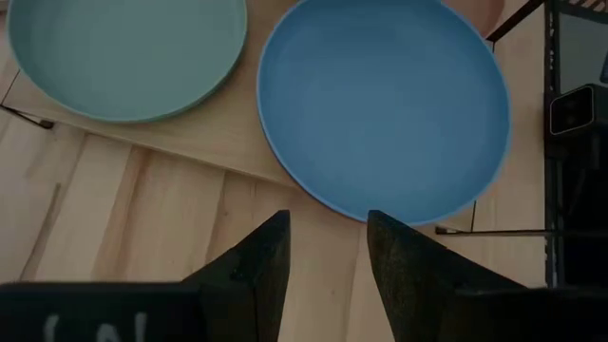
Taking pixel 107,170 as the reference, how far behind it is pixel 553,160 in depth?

6.2 centimetres.

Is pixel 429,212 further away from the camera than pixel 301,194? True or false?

False.

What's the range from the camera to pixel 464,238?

30.9 centimetres.

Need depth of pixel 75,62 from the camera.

25.2 centimetres.

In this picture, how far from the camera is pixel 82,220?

27.0 centimetres.

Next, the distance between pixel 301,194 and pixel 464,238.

17.1 centimetres.

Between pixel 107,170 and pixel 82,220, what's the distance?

4.9 centimetres.

